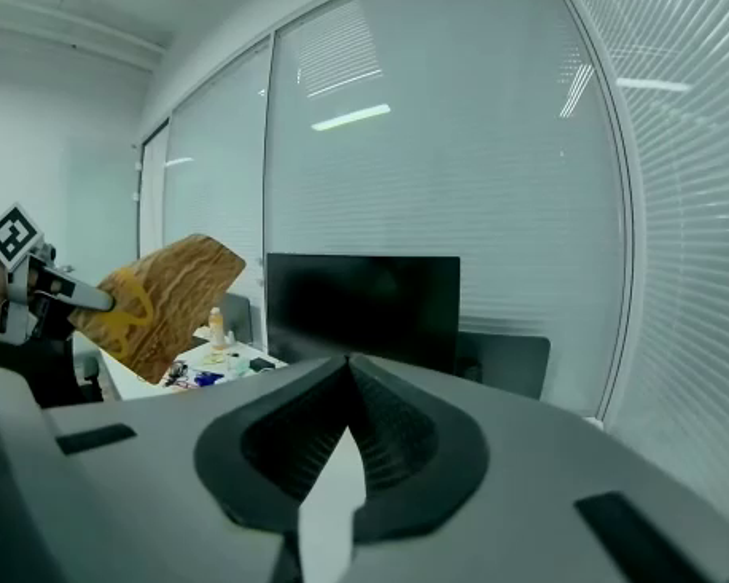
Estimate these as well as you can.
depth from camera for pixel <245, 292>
roughly 1072 millimeters
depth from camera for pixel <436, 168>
roughly 621 millimeters
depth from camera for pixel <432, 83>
roughly 561 millimeters
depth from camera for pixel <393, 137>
roughly 653 millimeters
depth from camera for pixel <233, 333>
roughly 1116 millimeters
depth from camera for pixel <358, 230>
roughly 767 millimeters
